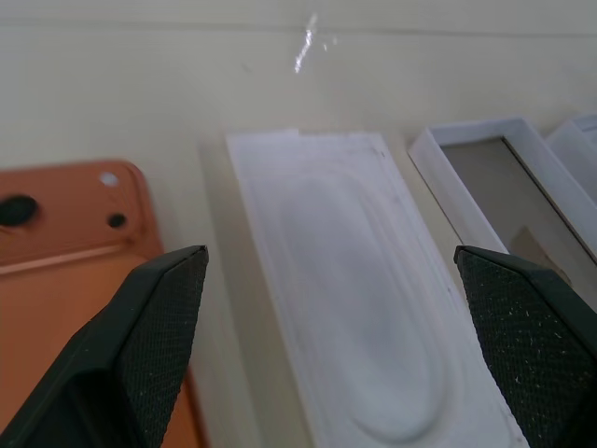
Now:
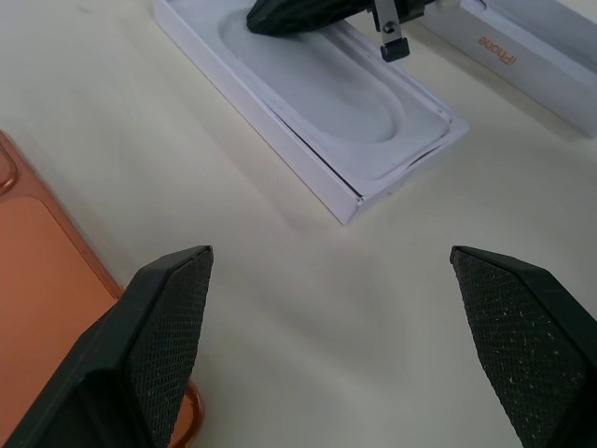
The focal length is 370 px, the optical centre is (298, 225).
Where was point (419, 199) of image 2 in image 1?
hidden
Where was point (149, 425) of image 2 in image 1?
on the gripper
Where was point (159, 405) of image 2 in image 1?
on the gripper
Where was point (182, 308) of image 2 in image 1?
on the gripper
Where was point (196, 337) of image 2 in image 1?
on the gripper
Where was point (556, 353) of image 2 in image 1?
on the gripper
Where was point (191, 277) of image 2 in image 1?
on the gripper
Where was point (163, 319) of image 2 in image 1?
on the gripper
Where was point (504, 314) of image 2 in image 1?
on the gripper
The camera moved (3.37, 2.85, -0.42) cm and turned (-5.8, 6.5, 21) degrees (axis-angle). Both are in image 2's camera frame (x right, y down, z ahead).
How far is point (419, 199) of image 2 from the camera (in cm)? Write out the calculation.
Match in image 1: hidden, so can't triangulate
Estimated depth ≈ 20.1 cm
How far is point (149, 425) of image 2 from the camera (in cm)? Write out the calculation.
Match in image 1: it moves with the camera, so can't triangulate
Estimated depth ≈ 6.2 cm
